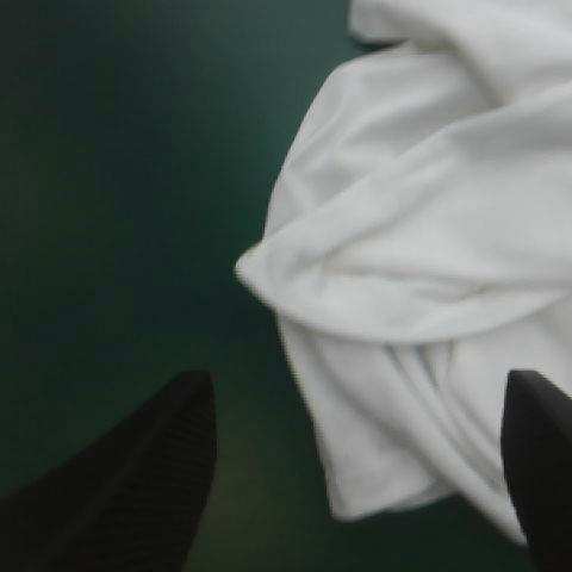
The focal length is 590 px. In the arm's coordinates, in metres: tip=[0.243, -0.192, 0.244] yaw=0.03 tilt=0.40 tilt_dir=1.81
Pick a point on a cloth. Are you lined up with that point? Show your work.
Cloth: at (509, 191)
Going straight down, the gripper lands at: (390, 334)
Error right in the image: about 0.057 m
Error up in the image: about 0.064 m
Image right, in the arm's axes = (cos(yaw), sin(yaw)) = (cos(0.03), sin(0.03)) = (1.000, 0.030)
Image up, in the arm's axes = (-sin(yaw), cos(yaw)) = (-0.030, 1.000)
Move = error right * image right + error up * image up = 0.057 * (1.000, 0.030) + 0.064 * (-0.030, 1.000) = (0.055, 0.066) m
Goal = tip + move = (0.243, -0.192) + (0.055, 0.066) = (0.298, -0.126) m
Distance to move = sqrt(0.055^2 + 0.066^2) = 0.086 m
Lined up (within 0.02 m)? 0.086 >= 0.02, so no
